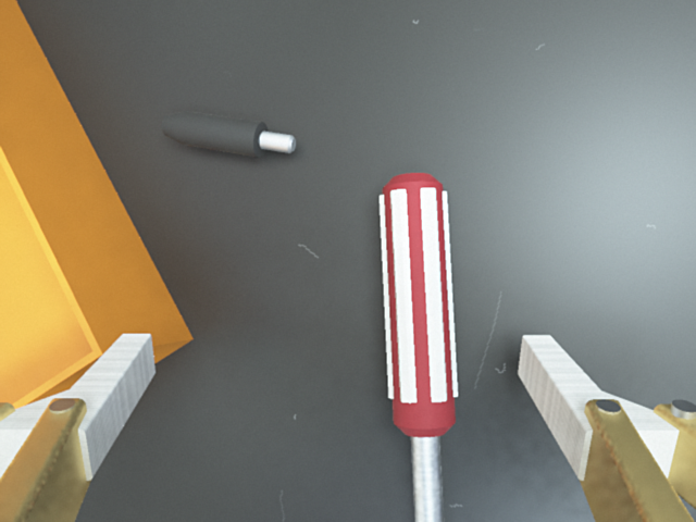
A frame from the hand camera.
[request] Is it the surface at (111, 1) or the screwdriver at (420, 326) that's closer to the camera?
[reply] screwdriver at (420, 326)
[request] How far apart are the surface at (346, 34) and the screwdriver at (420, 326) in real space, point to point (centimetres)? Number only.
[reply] 9.5
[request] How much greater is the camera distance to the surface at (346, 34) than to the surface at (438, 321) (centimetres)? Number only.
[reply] 2.8
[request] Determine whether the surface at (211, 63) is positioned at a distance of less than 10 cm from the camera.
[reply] Nope.
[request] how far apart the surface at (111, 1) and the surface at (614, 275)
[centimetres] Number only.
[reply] 18.9
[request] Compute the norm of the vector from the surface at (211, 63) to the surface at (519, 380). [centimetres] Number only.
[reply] 14.0
